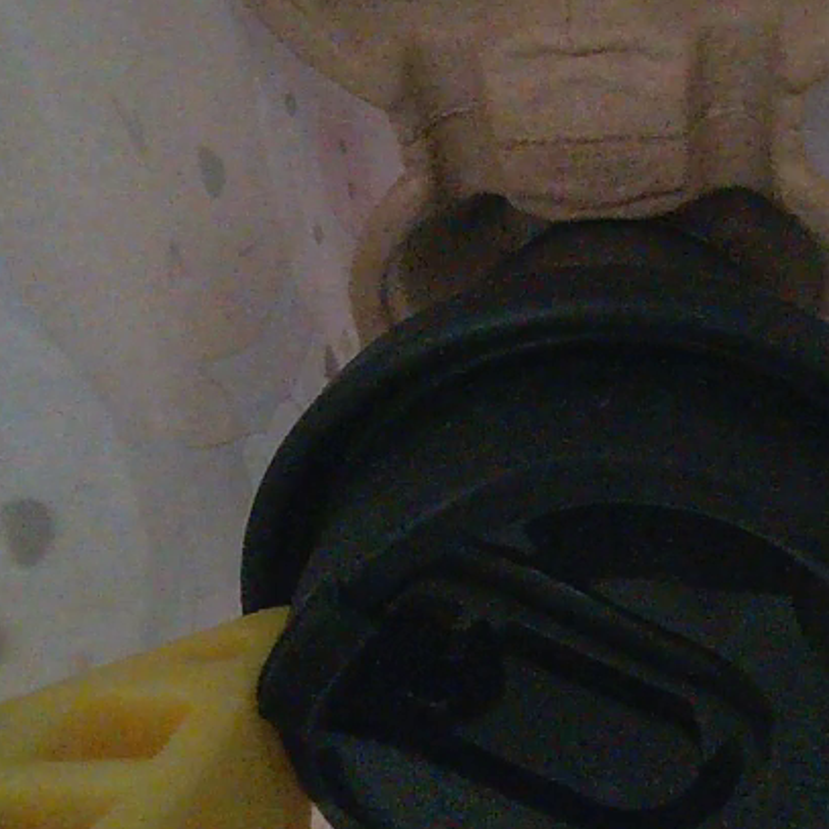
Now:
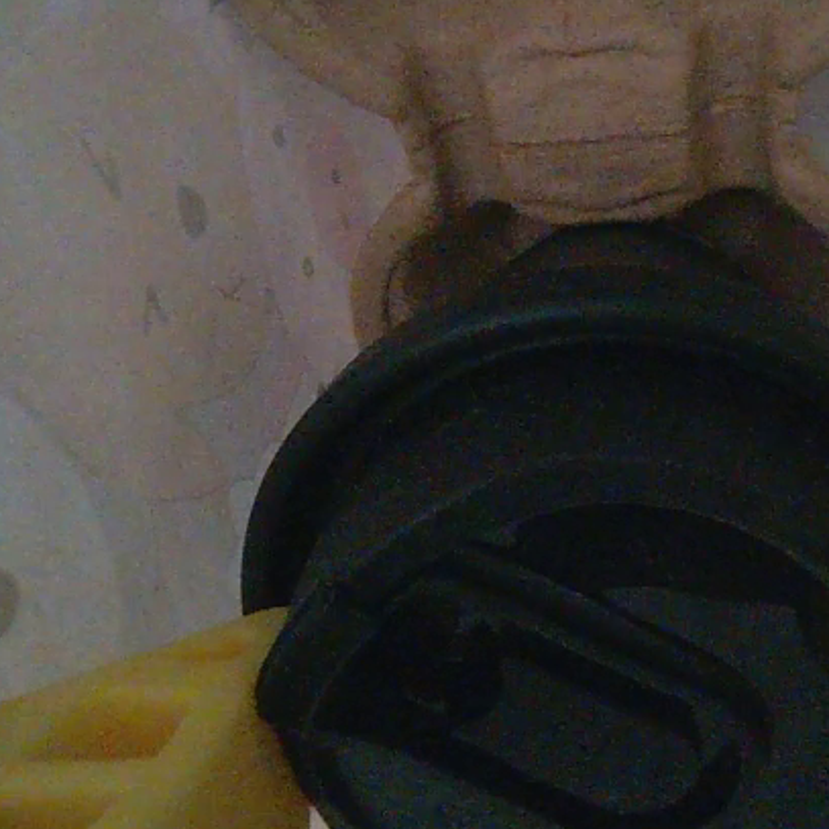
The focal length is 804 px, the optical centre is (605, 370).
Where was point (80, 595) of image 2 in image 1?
[108, 531]
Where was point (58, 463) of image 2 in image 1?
[88, 405]
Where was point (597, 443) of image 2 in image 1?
moved
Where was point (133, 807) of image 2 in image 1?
on the gripper
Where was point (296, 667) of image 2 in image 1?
on the gripper
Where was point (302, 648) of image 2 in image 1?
on the gripper
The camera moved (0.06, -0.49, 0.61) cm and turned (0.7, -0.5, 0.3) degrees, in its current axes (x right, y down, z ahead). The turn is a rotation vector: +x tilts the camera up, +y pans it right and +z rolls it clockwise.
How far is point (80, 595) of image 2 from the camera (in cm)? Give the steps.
In image 1: (108, 531)
Lens distortion: small
Without the rotation = (108, 531) rotated by (-0.7, 0.5, -0.3) degrees = (117, 543)
Disparity in y = 543 - 595 = -52 px
Pixels from centre = 543 - 370 = 173 px
Depth = (focal length * move down - pixels from centre * move ahead) / disparity = (804 * (-0.49) - 173 * 0.61) / (-52) = (-393.96 - 105.53) / (-52) = -499.49 / (-52) = 9.6 cm
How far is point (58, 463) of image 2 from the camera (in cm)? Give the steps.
In image 1: (88, 405)
Lens distortion: small
Without the rotation = (88, 405) rotated by (-0.7, 0.5, -0.3) degrees = (98, 417)
Disparity in y = 417 - 463 = -46 px
Pixels from centre = 417 - 370 = 47 px
Depth = (focal length * move down - pixels from centre * move ahead) / disparity = (804 * (-0.49) - 47 * 0.61) / (-46) = (-393.96 - 28.67) / (-46) = -422.63 / (-46) = 9.2 cm
